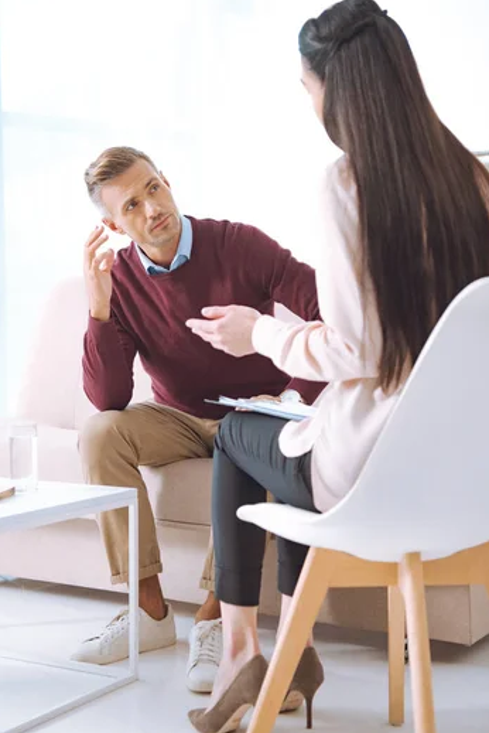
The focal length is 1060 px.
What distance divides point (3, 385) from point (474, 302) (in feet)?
9.78

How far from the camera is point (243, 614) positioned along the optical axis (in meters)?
1.70

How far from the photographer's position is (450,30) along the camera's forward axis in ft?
11.8

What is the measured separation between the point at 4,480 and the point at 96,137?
2.48 m

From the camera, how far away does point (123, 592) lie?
2543 mm

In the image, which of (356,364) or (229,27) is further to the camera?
(229,27)

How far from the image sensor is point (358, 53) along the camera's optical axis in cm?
141

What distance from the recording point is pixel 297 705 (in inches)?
71.6

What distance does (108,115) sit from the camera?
4273 mm

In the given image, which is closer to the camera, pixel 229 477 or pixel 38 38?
pixel 229 477

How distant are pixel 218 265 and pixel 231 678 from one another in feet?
3.28

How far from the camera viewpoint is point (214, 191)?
4.56 m

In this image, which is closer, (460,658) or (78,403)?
(460,658)

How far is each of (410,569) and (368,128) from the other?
58 centimetres

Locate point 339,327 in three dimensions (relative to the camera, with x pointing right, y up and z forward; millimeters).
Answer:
(125, 51, 1387)

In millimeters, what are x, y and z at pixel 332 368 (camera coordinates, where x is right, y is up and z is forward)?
(116, -3, 1392)

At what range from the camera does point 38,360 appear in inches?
117

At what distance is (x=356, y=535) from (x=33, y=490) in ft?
2.59

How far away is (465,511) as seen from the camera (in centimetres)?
137

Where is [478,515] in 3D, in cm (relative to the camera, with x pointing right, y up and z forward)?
(30, -19, 138)

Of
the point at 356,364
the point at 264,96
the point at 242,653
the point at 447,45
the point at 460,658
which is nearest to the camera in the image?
the point at 356,364

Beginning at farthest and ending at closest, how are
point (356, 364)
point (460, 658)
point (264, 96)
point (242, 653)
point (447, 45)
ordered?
1. point (264, 96)
2. point (447, 45)
3. point (460, 658)
4. point (242, 653)
5. point (356, 364)

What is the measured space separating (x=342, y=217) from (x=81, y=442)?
1.02 metres
